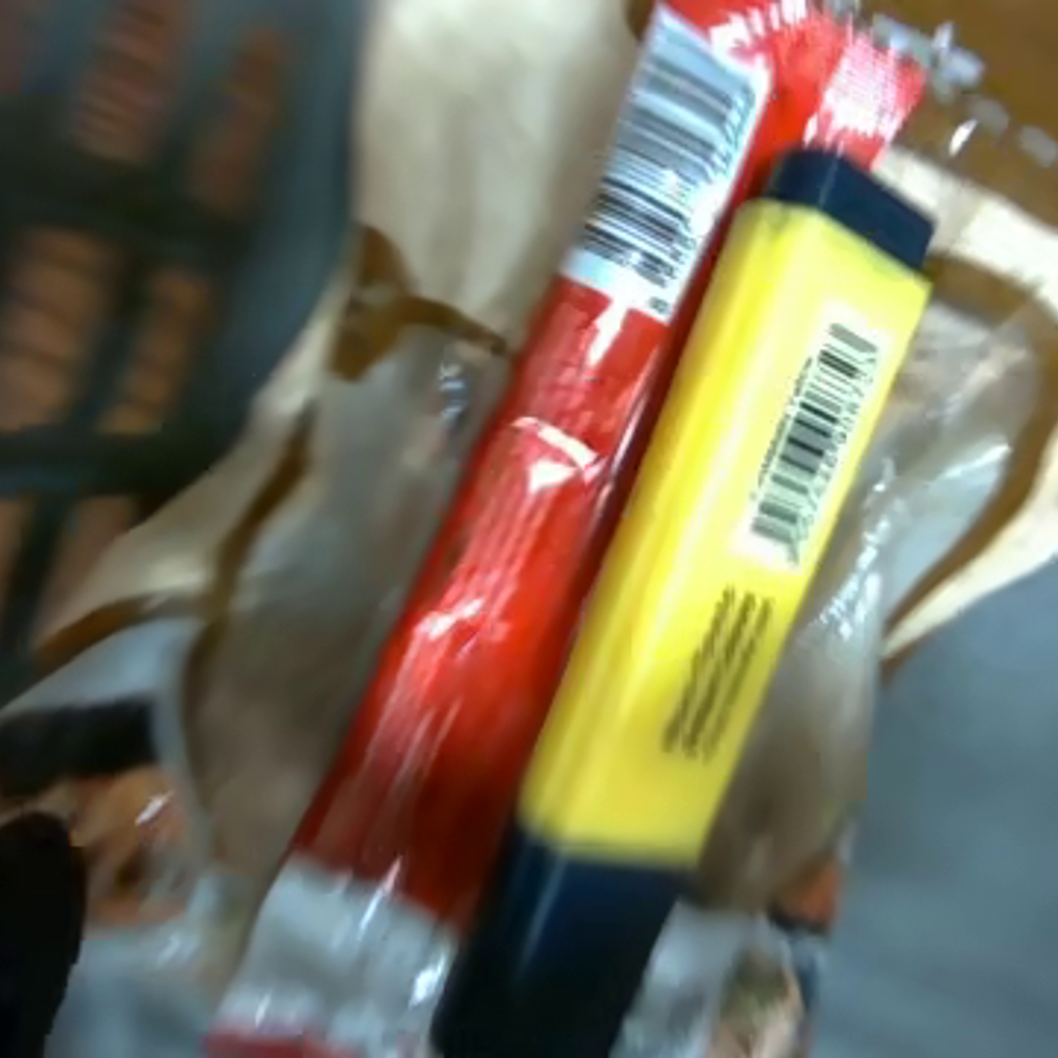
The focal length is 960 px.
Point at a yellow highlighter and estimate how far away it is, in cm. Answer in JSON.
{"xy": [815, 298], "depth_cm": 10.4}
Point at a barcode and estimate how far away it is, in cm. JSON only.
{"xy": [692, 107], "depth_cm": 11.0}
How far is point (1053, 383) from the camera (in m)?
0.12
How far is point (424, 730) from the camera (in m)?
0.12
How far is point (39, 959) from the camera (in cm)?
8.5
